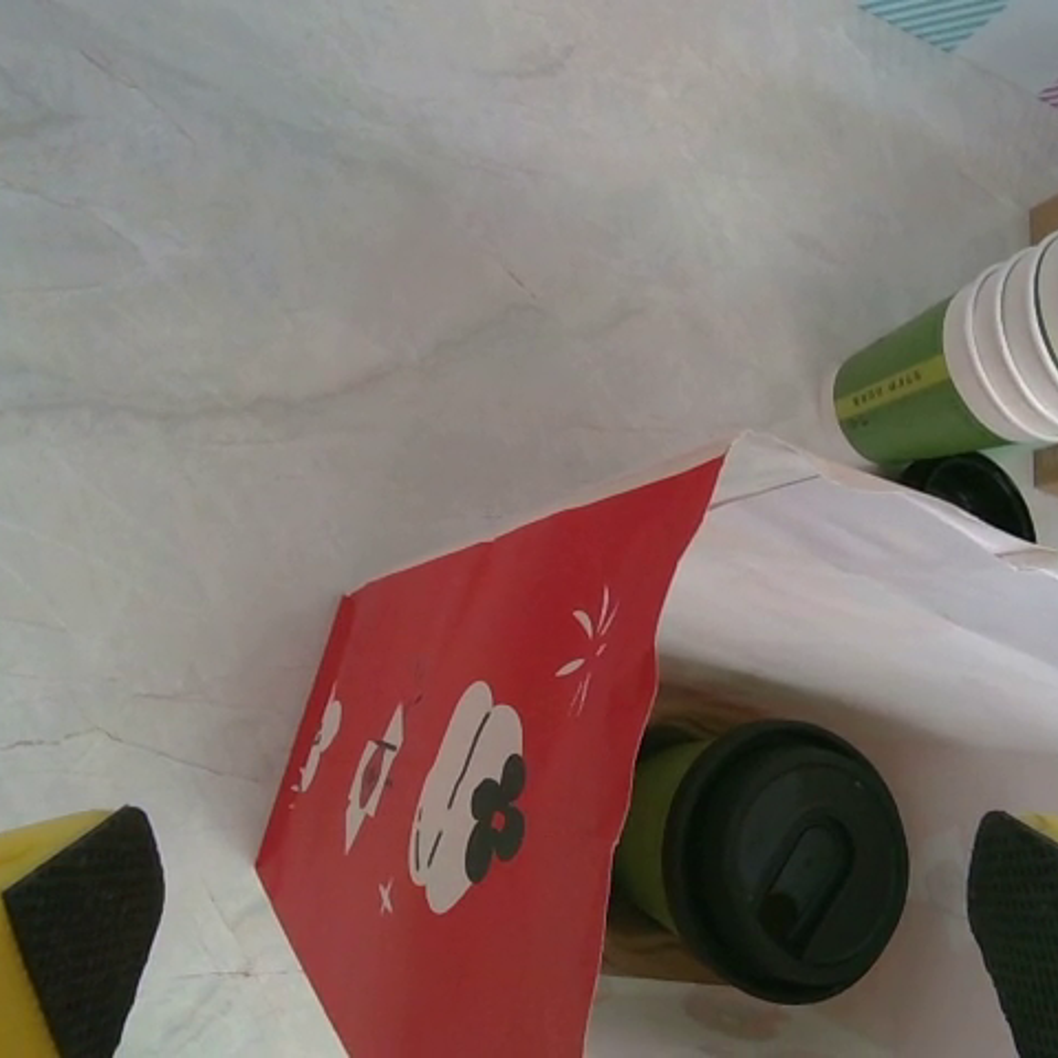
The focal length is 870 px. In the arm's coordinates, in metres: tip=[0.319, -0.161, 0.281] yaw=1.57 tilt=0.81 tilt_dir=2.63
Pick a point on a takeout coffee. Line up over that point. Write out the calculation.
Takeout coffee: at (770, 854)
Going straight down, the gripper lands at: (235, 772)
Gap right in the image ≈ 0.143 m
Gap up in the image ≈ -0.023 m
Image right, in the arm's axes = (cos(yaw), sin(yaw)) = (cos(1.57), sin(1.57)) = (0.001, 1.000)
Image up, in the arm's axes = (-sin(yaw), cos(yaw)) = (-1.000, 0.001)
Move = gap right × image right + gap up × image up = 0.143 × (0.001, 1.000) + (-0.023) × (-1.000, 0.001) = (0.023, 0.143) m
Target = tip + move = (0.319, -0.161) + (0.023, 0.143) = (0.342, -0.018) m
Length of the move = √(0.023² + 0.143²) = 0.145 m
Lined up before the move (within 0.02 m)? 0.145 ≥ 0.02, so no
